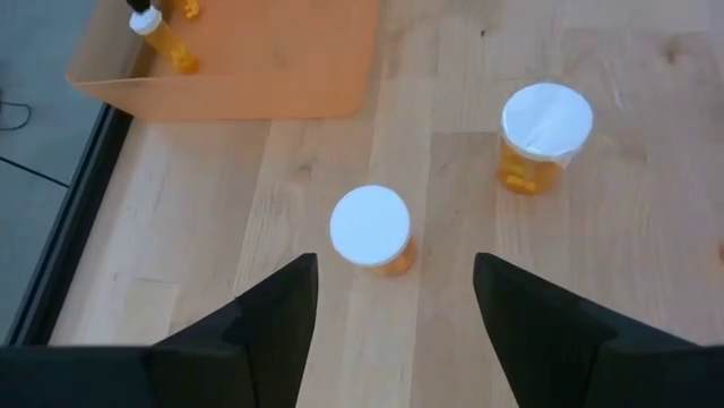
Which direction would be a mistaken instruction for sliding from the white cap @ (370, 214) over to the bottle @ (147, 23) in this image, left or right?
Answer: Right.
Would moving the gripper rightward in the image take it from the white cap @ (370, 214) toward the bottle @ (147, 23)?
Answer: No.
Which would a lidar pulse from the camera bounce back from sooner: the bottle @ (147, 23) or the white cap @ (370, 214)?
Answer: The white cap.
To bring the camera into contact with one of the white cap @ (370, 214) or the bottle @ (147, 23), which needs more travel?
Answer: The bottle.
